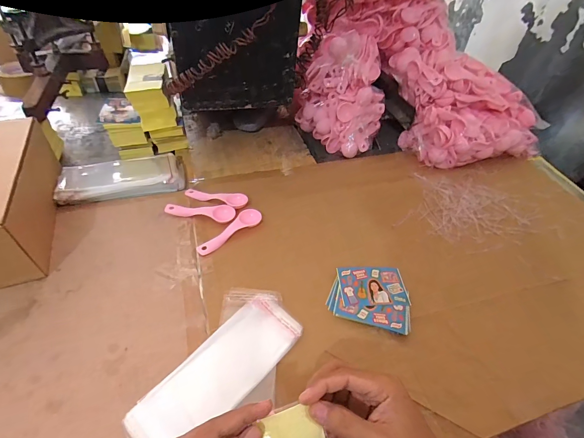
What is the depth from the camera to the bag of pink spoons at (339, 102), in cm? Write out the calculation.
Opposite edges: (350, 30), (349, 158)
Actual span across the line of sight ≈ 26.2 cm
Apparent span = √((350 − 349)² + (158 − 30)²) = 128 px
Focal length ≈ 320 px
Distance from the camera = focal length × actual span / apparent span = 320 × 26.2 / 128 = 65.5 cm
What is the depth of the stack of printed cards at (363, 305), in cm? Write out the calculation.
Opposite edges: (325, 303), (410, 303)
Actual span across the line of sight ≈ 11.5 cm
Apparent span = 410 − 325 = 85 px
Distance from the camera = focal length × actual span / apparent span = 320 × 11.5 / 85 = 43.3 cm
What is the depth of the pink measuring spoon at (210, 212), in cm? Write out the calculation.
Opposite edges: (165, 212), (235, 212)
Actual span across the line of sight ≈ 11.5 cm
Apparent span = 235 − 165 = 70 px
Distance from the camera = focal length × actual span / apparent span = 320 × 11.5 / 70 = 52.6 cm
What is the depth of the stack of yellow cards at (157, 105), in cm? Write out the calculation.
Opposite edges: (140, 64), (166, 153)
Actual span across the line of sight ≈ 17.2 cm
Apparent span = √((166 − 140)² + (153 − 64)²) = 93 px
Distance from the camera = focal length × actual span / apparent span = 320 × 17.2 / 93 = 59.2 cm
